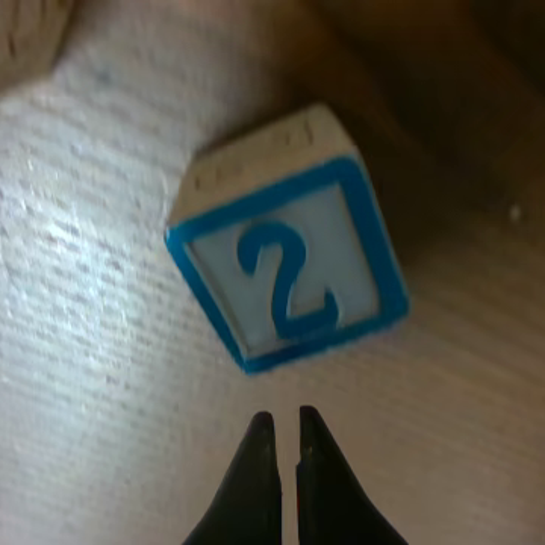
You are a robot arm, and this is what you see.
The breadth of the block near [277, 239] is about 2.9 cm.
